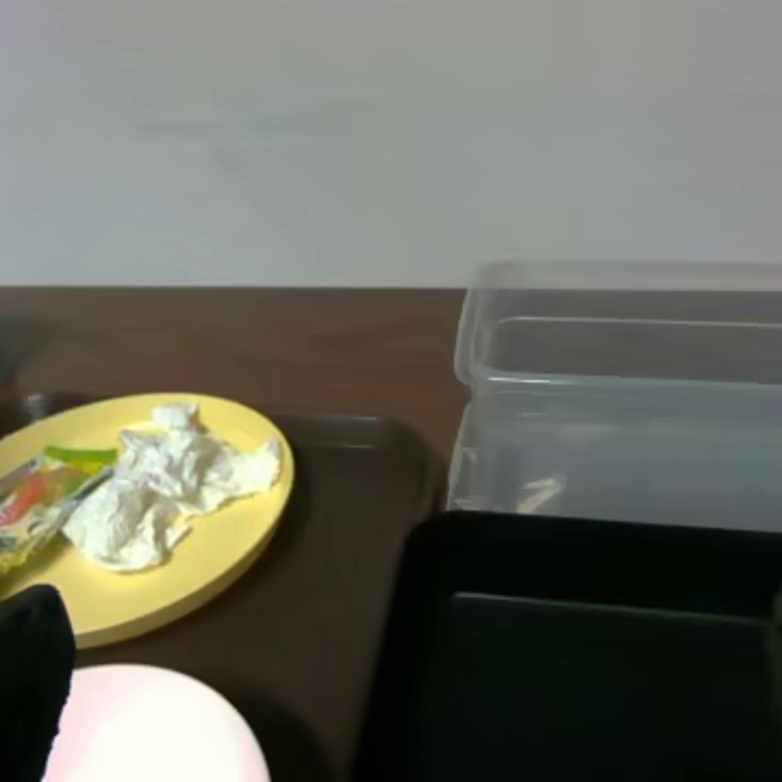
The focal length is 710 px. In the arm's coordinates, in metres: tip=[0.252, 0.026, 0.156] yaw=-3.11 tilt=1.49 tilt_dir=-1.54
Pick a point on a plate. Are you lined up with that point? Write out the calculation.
Plate: at (216, 555)
Spot straight below the gripper: below the image
Offset right in the image ≈ -0.097 m
Offset up in the image ≈ 0.182 m
Image right, in the arm's axes = (cos(yaw), sin(yaw)) = (cos(-3.11), sin(-3.11)) = (-1.000, -0.032)
Image up, in the arm's axes = (-sin(yaw), cos(yaw)) = (0.032, -1.000)
Move = offset right · image right + offset up · image up = -0.097 · (-1.000, -0.032) + 0.182 · (0.032, -1.000) = (0.103, -0.179) m
Goal = tip + move = (0.252, 0.026) + (0.103, -0.179) = (0.355, -0.153) m
Distance to move = √(0.103² + (-0.179)²) = 0.207 m
Lined up (within 0.02 m)? 0.207 ≥ 0.02, so no
